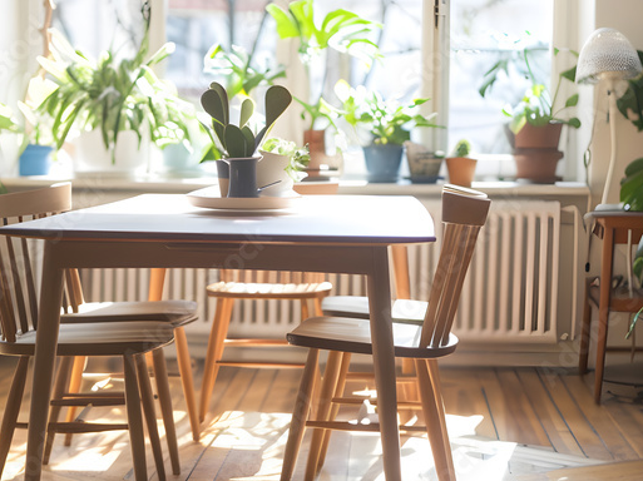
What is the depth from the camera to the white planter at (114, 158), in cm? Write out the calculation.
Opposite edges: (75, 153), (141, 153)
True size parallel to the image plane ≈ 30.4 cm
Apparent size = 141 - 75 = 66 px
Focal length ≈ 950 px
Distance from the camera = focal length · true size / apparent size = 950 · 30.4 / 66 = 437.6 cm
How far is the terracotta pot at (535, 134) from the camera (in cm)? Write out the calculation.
Opposite edges: (513, 135), (560, 136)
True size parallel to the image plane ≈ 20.8 cm
Apparent size = √((560 - 513)² + (136 - 135)²) = 47 px
Distance from the camera = focal length · true size / apparent size = 950 · 20.8 / 47 = 420.4 cm
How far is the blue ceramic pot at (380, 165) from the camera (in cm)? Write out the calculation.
Opposite edges: (363, 151), (403, 151)
True size parallel to the image plane ≈ 18.0 cm
Apparent size = 403 - 363 = 40 px
Distance from the camera = focal length · true size / apparent size = 950 · 18.0 / 40 = 427.5 cm
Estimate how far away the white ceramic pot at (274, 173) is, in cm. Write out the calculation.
Opposite edges: (274, 153), (274, 196)
True size parallel to the image plane ≈ 12.1 cm
Apparent size = 196 - 153 = 43 px
Distance from the camera = focal length · true size / apparent size = 950 · 12.1 / 43 = 267.3 cm
